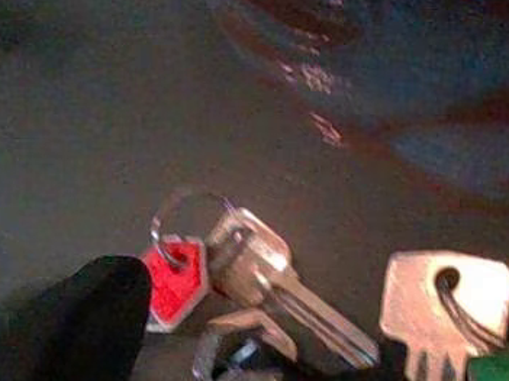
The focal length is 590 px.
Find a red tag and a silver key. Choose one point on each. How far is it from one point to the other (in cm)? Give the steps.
Red tag: at (183, 287), depth ≈ 13.4 cm
Silver key: at (250, 270), depth ≈ 13.8 cm
Offset in the image plane ≈ 1.5 cm
Depth offset = 13.8 - 13.4 = 0.4 cm
Distance = sqrt(offset in the image plane^2 + depth offset^2) = sqrt(1.5^2 + 0.4^2) = 1.6 cm
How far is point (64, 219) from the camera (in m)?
0.170
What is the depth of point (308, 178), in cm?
15.3
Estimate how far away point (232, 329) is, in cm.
13.5
